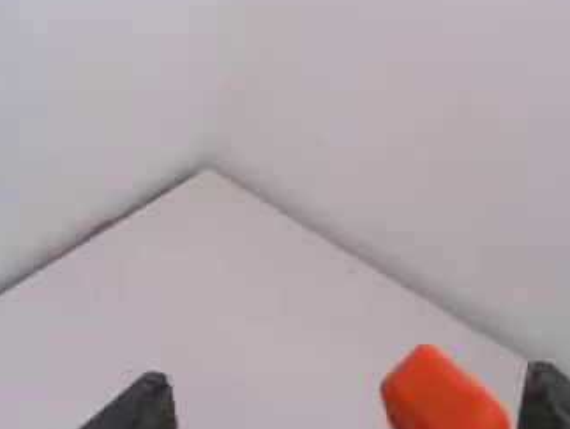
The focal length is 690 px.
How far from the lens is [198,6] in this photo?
762mm

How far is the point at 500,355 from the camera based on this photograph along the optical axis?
0.92m

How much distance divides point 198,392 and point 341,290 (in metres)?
0.28

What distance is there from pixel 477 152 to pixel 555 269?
182 mm

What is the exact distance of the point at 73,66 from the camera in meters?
0.63

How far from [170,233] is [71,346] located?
225mm

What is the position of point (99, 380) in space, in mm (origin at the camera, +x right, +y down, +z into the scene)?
(-168, 150, 662)

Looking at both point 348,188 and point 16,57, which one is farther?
point 348,188

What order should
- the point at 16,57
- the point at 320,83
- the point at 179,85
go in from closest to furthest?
the point at 16,57
the point at 179,85
the point at 320,83

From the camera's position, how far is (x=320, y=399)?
0.74 m

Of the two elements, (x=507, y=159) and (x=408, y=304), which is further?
(x=408, y=304)

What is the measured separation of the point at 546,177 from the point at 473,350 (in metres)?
0.25

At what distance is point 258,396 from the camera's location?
28.10 inches

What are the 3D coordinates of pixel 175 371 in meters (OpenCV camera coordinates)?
(-0.106, 0.152, 0.703)

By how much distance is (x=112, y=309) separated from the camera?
738 millimetres

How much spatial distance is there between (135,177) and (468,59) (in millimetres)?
429

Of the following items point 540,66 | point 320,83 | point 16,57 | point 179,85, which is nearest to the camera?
point 16,57

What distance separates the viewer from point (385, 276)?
0.97 meters

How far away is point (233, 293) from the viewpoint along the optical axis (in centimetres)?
82.4

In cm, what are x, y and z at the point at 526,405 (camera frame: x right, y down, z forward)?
(3.2, 2.5, 9.1)

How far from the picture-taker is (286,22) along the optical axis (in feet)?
2.91

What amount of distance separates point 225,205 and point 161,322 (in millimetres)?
257

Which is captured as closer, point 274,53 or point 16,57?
point 16,57
